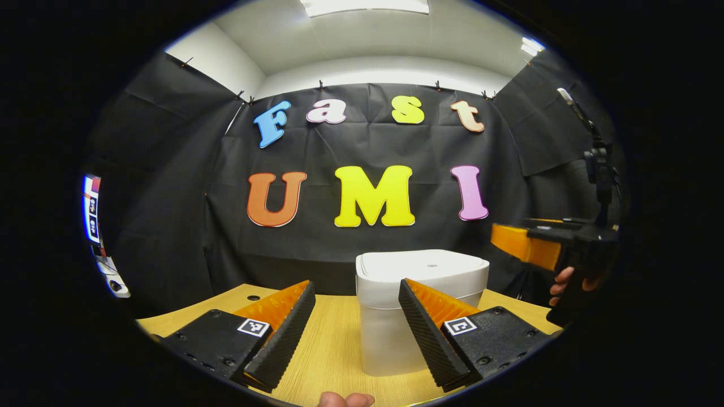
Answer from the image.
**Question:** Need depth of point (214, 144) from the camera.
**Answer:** 25.9 in

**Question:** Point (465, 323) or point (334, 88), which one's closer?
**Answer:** point (465, 323)

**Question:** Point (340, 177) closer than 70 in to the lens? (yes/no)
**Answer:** yes

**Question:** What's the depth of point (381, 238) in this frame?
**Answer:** 27.2 in

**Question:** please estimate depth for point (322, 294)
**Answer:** 25.6 in

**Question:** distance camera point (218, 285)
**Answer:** 23.7 in

